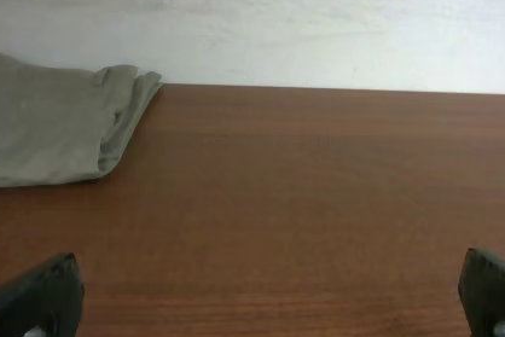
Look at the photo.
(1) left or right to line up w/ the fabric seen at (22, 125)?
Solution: left
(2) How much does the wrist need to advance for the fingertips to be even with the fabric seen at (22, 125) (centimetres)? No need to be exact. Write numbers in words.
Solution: thirty-three centimetres
